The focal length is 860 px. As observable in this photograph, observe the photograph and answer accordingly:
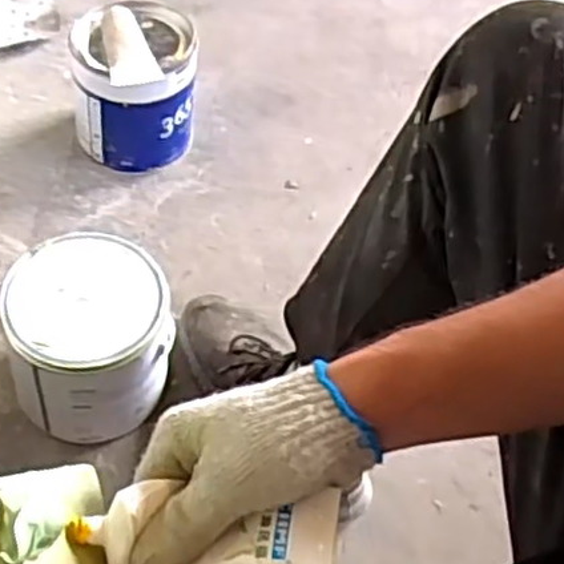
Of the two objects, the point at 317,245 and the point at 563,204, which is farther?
the point at 317,245

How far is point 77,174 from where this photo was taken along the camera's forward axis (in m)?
1.057

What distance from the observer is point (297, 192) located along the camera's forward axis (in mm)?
1076

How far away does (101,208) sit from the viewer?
1033 millimetres

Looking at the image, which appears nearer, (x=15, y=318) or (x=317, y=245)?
(x=15, y=318)

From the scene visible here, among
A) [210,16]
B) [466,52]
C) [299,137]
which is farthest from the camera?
[210,16]

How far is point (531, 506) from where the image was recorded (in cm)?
46.8

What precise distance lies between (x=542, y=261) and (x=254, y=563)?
236 mm

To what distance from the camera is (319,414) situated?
39.2 cm

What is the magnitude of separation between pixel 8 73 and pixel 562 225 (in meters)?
0.900

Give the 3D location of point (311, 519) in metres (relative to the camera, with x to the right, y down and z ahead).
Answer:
(0.013, 0.108, 0.397)

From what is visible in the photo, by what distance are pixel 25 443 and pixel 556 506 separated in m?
0.563

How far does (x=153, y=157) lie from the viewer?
106.4 cm

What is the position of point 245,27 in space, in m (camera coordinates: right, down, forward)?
(-0.054, -0.371, 1.251)

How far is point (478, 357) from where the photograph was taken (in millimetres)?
403

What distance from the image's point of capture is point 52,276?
2.607 ft

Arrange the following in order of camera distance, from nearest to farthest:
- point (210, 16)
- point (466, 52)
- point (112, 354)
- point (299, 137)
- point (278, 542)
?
1. point (278, 542)
2. point (466, 52)
3. point (112, 354)
4. point (299, 137)
5. point (210, 16)

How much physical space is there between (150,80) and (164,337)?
306 millimetres

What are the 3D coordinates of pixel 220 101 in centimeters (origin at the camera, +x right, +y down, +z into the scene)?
(-8.4, -24.3, 115.6)

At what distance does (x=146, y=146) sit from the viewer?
3.447 feet

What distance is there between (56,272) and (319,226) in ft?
1.211

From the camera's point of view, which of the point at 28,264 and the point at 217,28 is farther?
the point at 217,28

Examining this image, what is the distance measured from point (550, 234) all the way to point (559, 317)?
0.106 metres
